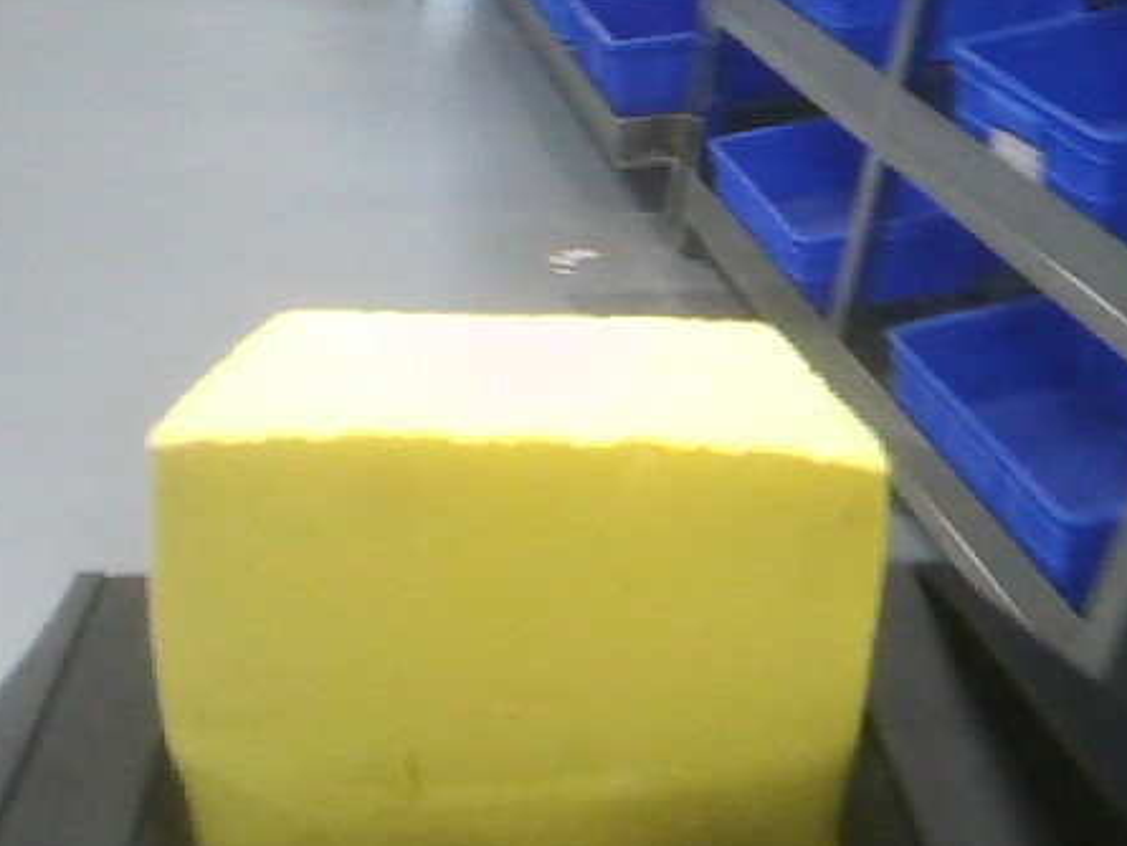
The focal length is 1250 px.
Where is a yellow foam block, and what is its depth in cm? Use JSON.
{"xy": [525, 637], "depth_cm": 8.2}
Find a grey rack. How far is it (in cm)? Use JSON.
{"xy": [897, 77], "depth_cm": 174.1}
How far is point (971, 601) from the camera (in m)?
0.104
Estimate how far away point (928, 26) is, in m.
1.708
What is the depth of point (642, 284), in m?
2.298
